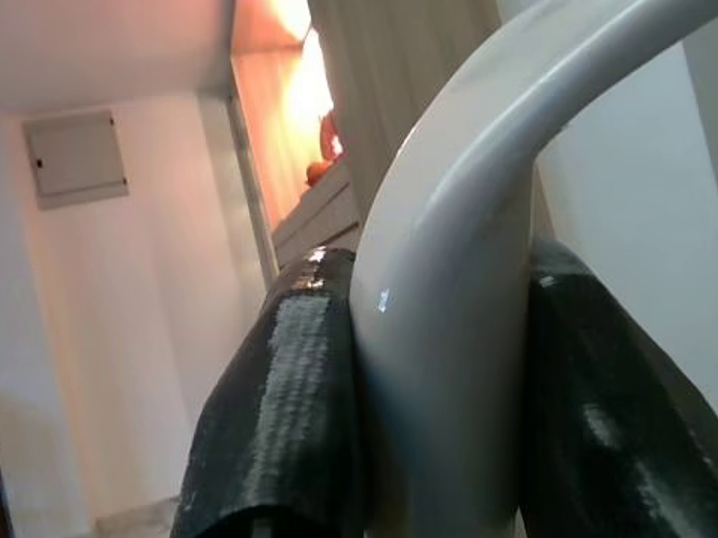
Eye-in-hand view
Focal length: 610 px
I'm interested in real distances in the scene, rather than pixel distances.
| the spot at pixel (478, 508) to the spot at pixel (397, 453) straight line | 1.2 centimetres |
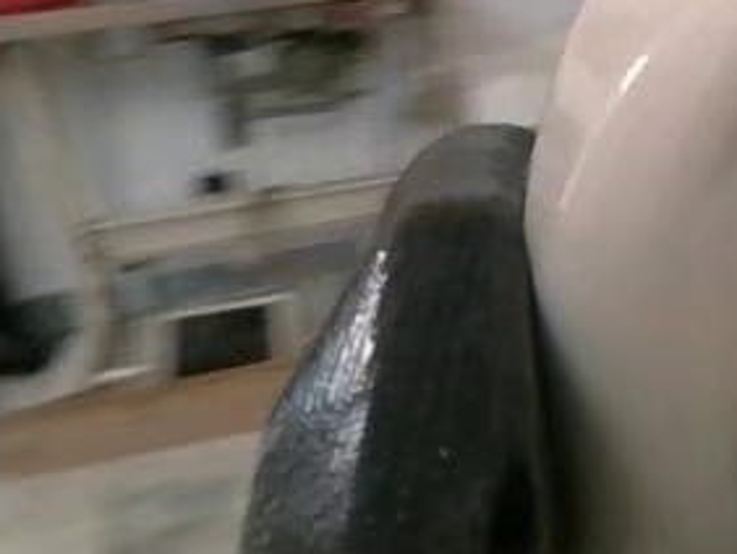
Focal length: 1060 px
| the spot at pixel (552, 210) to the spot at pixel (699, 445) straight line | 1.8 centimetres |
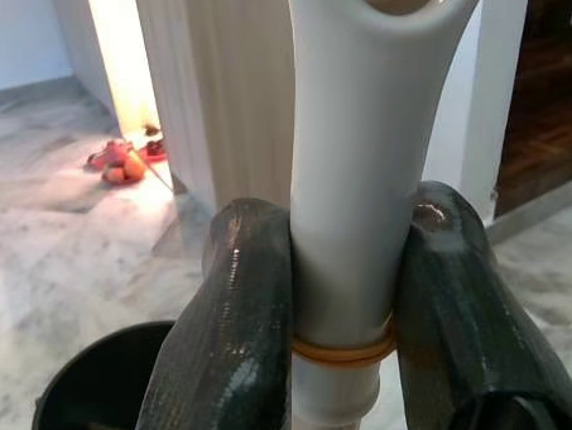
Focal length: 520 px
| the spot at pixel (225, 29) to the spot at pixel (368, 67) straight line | 118.9 centimetres |
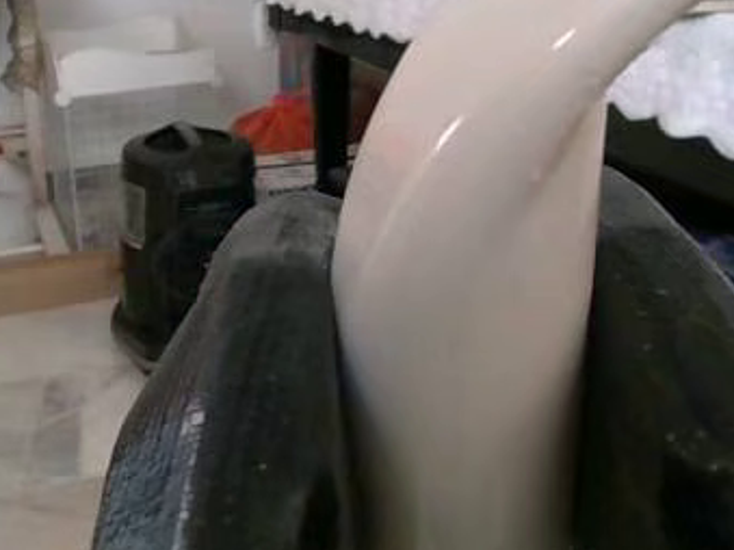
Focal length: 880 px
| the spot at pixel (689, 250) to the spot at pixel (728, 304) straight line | 0.8 centimetres |
